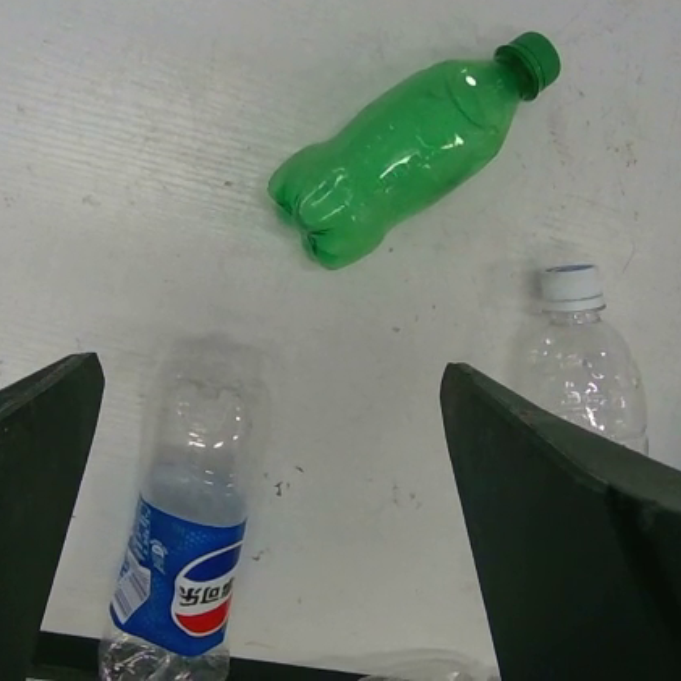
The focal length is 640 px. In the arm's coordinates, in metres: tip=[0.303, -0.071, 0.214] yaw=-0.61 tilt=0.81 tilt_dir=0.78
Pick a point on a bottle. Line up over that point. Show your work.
Bottle: at (434, 130)
Going straight down, the gripper lands at: (219, 298)
Offset right in the image ≈ 0.097 m
Offset up in the image ≈ 0.083 m
Image right, in the arm's axes = (cos(yaw), sin(yaw)) = (cos(-0.61), sin(-0.61)) = (0.820, -0.573)
Image up, in the arm's axes = (-sin(yaw), cos(yaw)) = (0.573, 0.820)
Move = offset right × image right + offset up × image up = 0.097 × (0.820, -0.573) + 0.083 × (0.573, 0.820) = (0.127, 0.012) m
New position = tip + move = (0.303, -0.071) + (0.127, 0.012) = (0.430, -0.059) m
Length of the move = √(0.127² + 0.012²) = 0.128 m
Lined up before the move (within 0.02 m)? 0.128 ≥ 0.02, so no
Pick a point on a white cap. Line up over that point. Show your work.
White cap: at (571, 288)
Going straight down, the gripper lands at: (219, 298)
Offset right in the image ≈ 0.187 m
Offset up in the image ≈ 0.006 m
Image right, in the arm's axes = (cos(yaw), sin(yaw)) = (cos(-0.61), sin(-0.61)) = (0.820, -0.573)
Image up, in the arm's axes = (-sin(yaw), cos(yaw)) = (0.573, 0.820)
Move = offset right × image right + offset up × image up = 0.187 × (0.820, -0.573) + 0.006 × (0.573, 0.820) = (0.157, -0.102) m
New position = tip + move = (0.303, -0.071) + (0.157, -0.102) = (0.460, -0.173) m
Length of the move = √(0.157² + (-0.102)²) = 0.187 m
Lined up before the move (within 0.02 m)? 0.187 ≥ 0.02, so no
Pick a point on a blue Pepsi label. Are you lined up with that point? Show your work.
Blue Pepsi label: at (172, 599)
Going straight down, the gripper lands at: (219, 298)
Offset right in the image ≈ -0.027 m
Offset up in the image ≈ -0.143 m
Image right, in the arm's axes = (cos(yaw), sin(yaw)) = (cos(-0.61), sin(-0.61)) = (0.820, -0.573)
Image up, in the arm's axes = (-sin(yaw), cos(yaw)) = (0.573, 0.820)
Move = offset right × image right + offset up × image up = -0.027 × (0.820, -0.573) + (-0.143) × (0.573, 0.820) = (-0.104, -0.102) m
New position = tip + move = (0.303, -0.071) + (-0.104, -0.102) = (0.199, -0.173) m
Length of the move = √((-0.104)² + (-0.102)²) = 0.146 m
Lined up (within 0.02 m)? 0.146 ≥ 0.02, so no
